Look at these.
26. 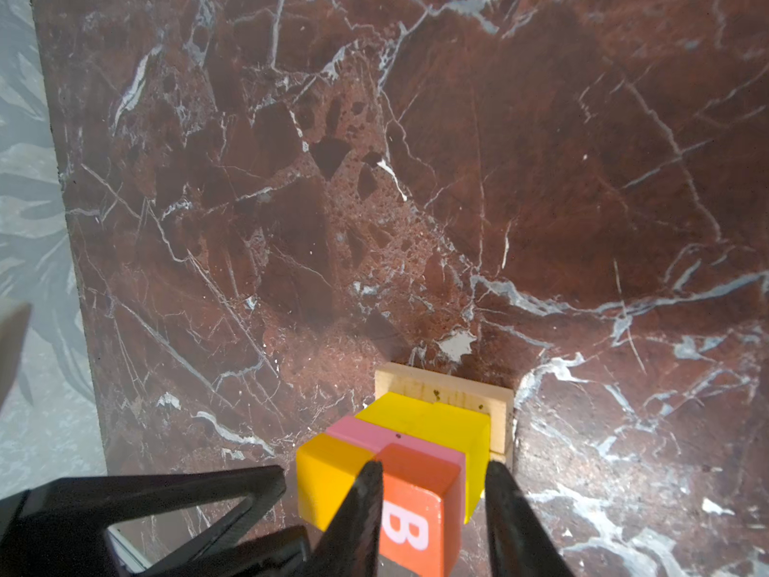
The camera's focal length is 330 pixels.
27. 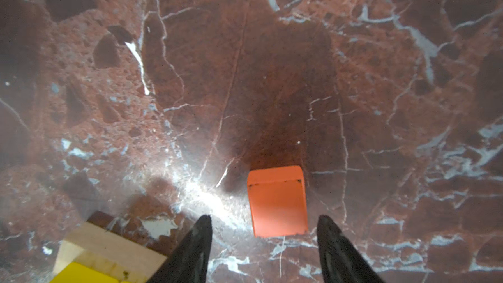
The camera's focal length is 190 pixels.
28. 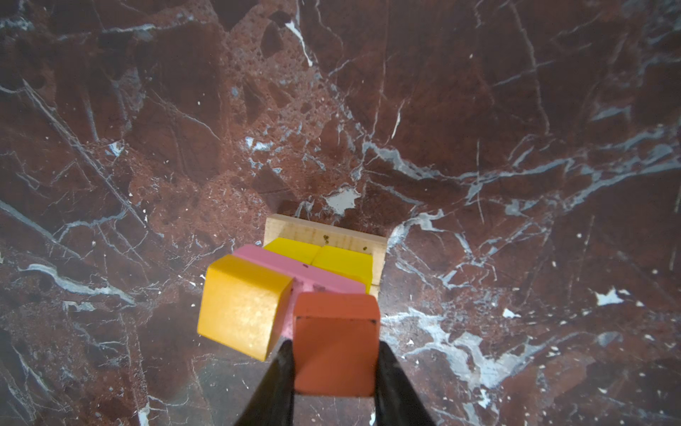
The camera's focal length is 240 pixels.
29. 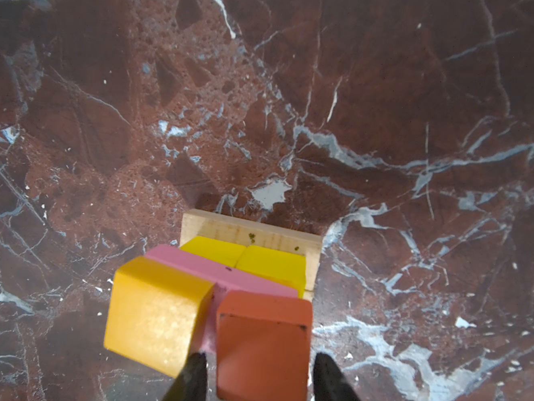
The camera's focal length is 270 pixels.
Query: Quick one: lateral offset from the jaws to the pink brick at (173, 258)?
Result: left: 31 millimetres
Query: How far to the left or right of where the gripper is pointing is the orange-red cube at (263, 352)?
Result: right: 3 millimetres
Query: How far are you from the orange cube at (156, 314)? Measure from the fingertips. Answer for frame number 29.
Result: approx. 37 millimetres
